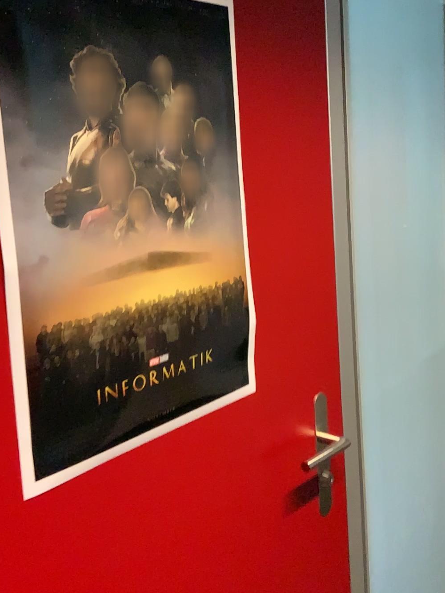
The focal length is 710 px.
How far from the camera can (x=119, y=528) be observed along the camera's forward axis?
99 centimetres

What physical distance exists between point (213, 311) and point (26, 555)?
40 centimetres

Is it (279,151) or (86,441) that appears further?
(279,151)

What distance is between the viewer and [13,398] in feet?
2.75

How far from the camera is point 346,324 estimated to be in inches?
54.8

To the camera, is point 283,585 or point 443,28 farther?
point 443,28

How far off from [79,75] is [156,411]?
0.46 m

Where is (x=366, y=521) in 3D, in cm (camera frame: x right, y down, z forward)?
(30, 46, 149)

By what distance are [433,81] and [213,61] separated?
0.80m

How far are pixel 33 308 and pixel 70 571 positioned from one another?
34 centimetres

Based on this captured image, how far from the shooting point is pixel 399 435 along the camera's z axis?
1605 millimetres

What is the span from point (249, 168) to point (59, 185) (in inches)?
14.7

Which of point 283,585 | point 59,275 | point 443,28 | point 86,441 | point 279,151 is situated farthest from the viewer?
point 443,28

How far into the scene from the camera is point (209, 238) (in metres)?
1.05

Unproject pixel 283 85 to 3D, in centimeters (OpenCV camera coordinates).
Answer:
(10, -36, 117)

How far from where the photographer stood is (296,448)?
4.26 ft

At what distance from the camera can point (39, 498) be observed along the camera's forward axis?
88cm

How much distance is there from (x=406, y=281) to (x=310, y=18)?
645mm

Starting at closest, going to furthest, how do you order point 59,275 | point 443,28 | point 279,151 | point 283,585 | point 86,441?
point 59,275, point 86,441, point 279,151, point 283,585, point 443,28

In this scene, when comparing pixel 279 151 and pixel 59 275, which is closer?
pixel 59 275

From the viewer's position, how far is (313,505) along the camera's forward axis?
1342 mm

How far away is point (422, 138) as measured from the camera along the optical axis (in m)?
1.60

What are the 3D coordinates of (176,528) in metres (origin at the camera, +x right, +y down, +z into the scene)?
(-0.07, 0.34, 1.07)
